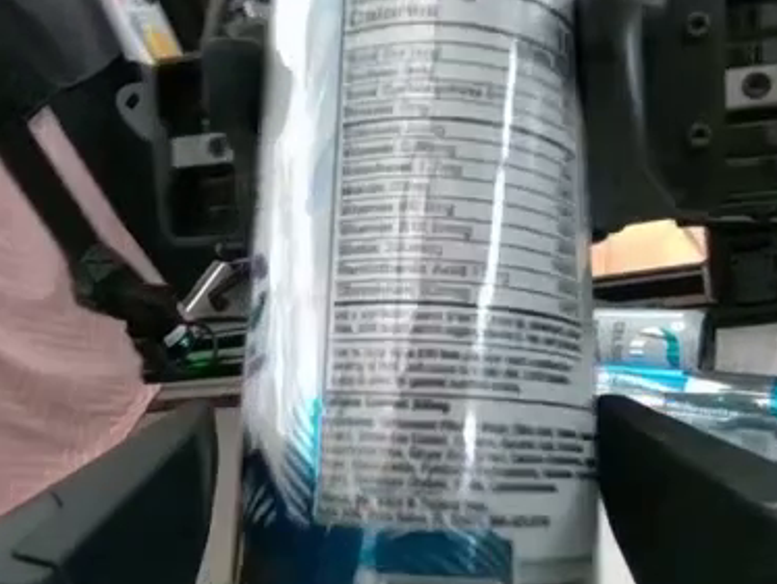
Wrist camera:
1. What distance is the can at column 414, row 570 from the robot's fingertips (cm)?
approx. 2.9 centimetres
